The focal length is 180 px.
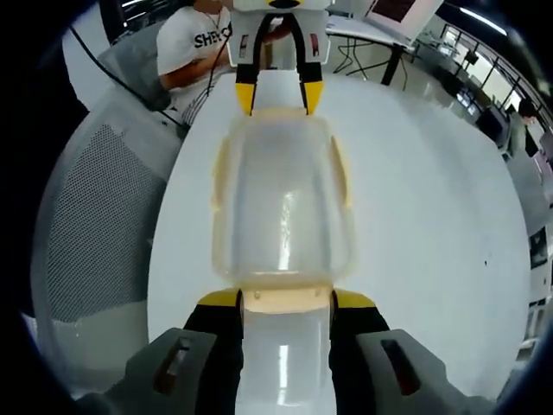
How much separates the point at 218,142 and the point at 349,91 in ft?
1.043

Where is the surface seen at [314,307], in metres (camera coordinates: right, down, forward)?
(0.022, 0.069, 0.116)

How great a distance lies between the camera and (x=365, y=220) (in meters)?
0.220

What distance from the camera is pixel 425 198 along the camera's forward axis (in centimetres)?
23.4

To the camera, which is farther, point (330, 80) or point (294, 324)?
point (330, 80)

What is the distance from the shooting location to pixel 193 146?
0.885 feet

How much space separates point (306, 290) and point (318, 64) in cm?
20.8

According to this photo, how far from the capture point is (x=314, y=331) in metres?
0.169

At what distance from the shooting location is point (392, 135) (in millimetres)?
286

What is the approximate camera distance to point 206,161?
25.6 centimetres

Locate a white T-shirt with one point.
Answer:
[194, 43]

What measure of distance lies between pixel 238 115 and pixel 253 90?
0.509 ft

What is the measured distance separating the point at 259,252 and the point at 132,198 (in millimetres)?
213

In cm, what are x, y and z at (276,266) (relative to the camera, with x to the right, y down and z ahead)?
(-0.7, 6.1, 19.2)

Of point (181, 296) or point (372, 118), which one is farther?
point (372, 118)

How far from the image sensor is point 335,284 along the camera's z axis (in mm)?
191

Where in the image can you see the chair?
[95, 234]

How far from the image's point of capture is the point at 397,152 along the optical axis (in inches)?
10.59

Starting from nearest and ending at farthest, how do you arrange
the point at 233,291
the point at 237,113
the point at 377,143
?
the point at 233,291, the point at 377,143, the point at 237,113
